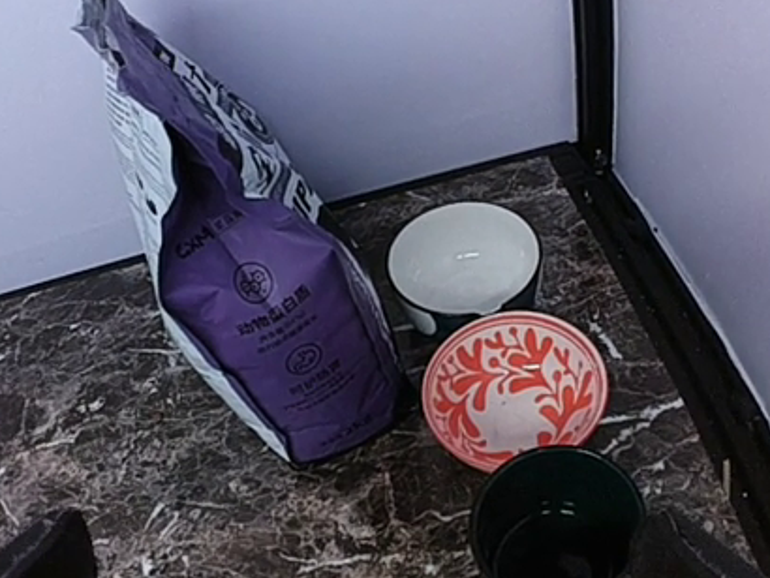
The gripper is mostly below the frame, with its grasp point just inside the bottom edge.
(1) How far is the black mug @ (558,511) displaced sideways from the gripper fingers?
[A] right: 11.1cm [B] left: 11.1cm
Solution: [A] right: 11.1cm
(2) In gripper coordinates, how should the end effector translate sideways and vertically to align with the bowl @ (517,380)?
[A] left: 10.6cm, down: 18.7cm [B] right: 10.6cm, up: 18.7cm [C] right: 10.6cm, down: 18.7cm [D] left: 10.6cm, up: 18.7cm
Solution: [C] right: 10.6cm, down: 18.7cm
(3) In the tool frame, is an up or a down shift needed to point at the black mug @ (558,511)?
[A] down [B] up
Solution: [A] down
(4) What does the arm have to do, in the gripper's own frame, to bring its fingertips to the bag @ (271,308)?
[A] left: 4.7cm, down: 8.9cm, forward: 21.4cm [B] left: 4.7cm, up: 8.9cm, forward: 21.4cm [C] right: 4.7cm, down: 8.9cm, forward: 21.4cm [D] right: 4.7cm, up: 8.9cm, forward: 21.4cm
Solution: [A] left: 4.7cm, down: 8.9cm, forward: 21.4cm
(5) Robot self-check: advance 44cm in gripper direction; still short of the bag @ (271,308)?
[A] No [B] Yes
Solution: [A] No
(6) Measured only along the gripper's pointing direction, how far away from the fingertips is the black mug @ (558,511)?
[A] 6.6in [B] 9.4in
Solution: [A] 6.6in
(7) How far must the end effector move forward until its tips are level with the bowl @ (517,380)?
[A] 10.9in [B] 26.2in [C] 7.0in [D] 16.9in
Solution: [A] 10.9in
